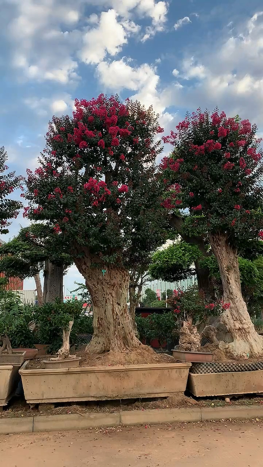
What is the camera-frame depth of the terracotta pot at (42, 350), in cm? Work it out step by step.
Opposite edges: (34, 346), (49, 346)
Actual size across the view ≈ 33.8 cm
Size in pixels = 49 - 34 = 15 px
Focal length ≈ 340 px
Distance = focal length × actual size / size in pixels = 340 × 33.8 / 15 = 766.1 cm
